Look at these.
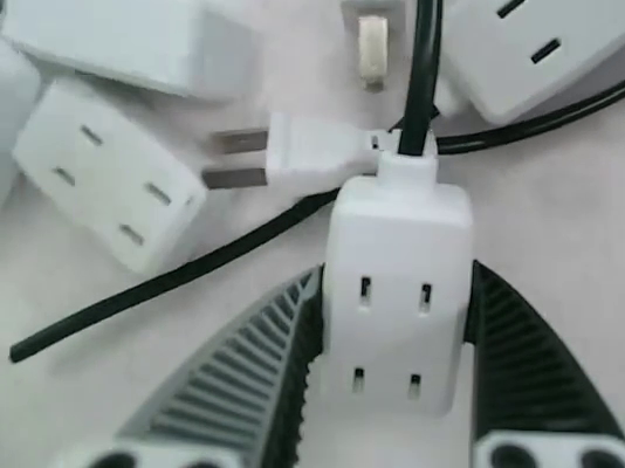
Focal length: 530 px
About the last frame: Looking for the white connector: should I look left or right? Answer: left
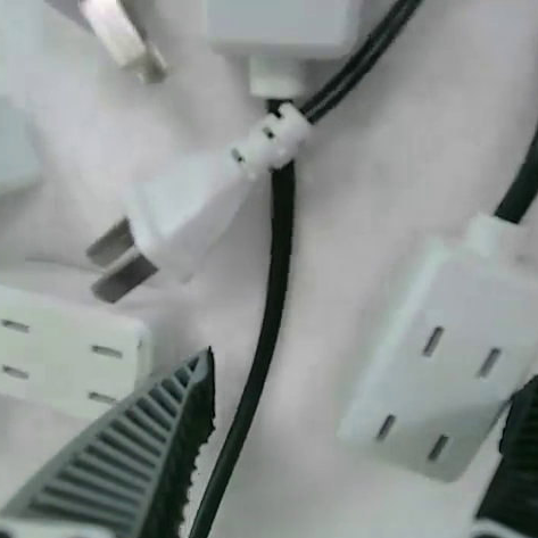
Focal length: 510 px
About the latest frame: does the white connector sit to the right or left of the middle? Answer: right
